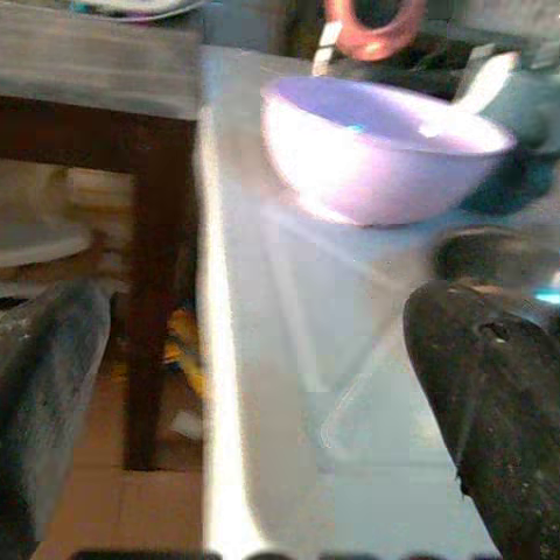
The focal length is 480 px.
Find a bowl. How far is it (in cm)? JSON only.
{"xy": [375, 154], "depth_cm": 23.3}
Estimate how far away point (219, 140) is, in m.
0.374
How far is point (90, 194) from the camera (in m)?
0.982
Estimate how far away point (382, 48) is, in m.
0.681
